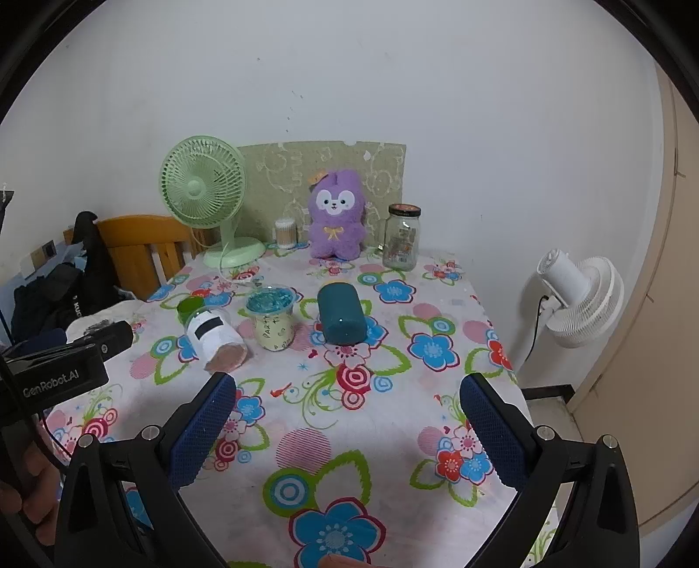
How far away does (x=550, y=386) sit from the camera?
1.014 metres

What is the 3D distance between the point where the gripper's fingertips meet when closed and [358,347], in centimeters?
27.0

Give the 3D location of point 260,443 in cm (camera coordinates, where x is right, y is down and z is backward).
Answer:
(-9.6, 15.9, -25.5)

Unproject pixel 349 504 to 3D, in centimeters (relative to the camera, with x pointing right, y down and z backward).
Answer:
(0.2, 19.6, -20.1)

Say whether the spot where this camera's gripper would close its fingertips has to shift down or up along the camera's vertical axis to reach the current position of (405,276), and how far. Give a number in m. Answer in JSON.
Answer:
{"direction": "up", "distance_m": 0.086}

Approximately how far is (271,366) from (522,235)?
0.760 metres

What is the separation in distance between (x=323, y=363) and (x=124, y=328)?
0.269 m

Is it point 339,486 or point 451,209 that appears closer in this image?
point 339,486

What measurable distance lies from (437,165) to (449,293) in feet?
1.125

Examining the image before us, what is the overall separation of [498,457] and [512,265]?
813mm

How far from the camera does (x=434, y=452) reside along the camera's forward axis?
247mm

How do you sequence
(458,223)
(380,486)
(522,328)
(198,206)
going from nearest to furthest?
(380,486)
(198,206)
(458,223)
(522,328)

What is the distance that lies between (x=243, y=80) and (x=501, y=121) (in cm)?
70.2

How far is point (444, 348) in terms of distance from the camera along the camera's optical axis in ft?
1.288

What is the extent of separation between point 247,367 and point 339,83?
0.666 metres

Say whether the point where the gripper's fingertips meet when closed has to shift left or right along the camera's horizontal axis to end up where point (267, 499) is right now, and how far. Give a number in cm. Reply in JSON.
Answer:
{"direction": "left", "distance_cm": 7.9}

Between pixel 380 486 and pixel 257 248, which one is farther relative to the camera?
pixel 257 248

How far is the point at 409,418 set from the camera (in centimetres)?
28.7

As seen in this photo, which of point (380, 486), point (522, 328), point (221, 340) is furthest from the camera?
point (522, 328)

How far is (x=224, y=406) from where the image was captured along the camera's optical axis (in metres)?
0.095

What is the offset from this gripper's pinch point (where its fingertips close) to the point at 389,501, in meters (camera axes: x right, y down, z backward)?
(0.039, 0.158, -0.073)

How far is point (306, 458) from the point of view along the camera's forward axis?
0.245 m

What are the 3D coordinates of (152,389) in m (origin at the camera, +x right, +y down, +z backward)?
(-0.281, 0.131, -0.295)

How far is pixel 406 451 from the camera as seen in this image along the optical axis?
0.825 feet

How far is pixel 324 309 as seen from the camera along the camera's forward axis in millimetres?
403

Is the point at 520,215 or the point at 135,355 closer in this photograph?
the point at 135,355

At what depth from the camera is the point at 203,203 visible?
49.5 cm
